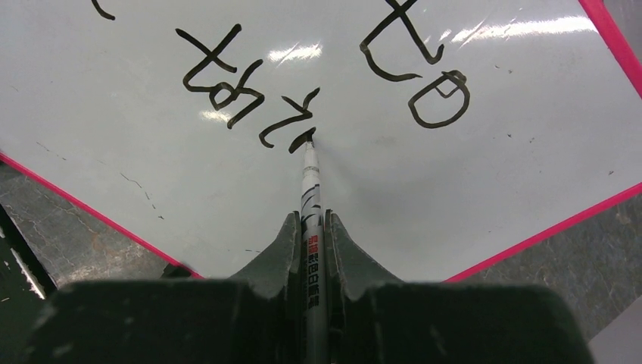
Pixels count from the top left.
- nearer of the whiteboard at <492, 143> and the marker at <311, 182>: the marker
- measured depth of the surface at <353, 95>: 17.1 centimetres
- the marker at <311, 182> distance from the whiteboard at <492, 143>: 10.2 centimetres
- viewer distance to the surface at <124, 335>: 3.0 centimetres
- the surface at <380, 63> depth: 16.1 centimetres
- spatial distance the surface at <491, 142> to the surface at <216, 84>: 15.2 centimetres
- the surface at <216, 84> depth estimate: 17.8 centimetres
- direct distance the surface at <375, 316>–the surface at <380, 63>: 15.1 centimetres
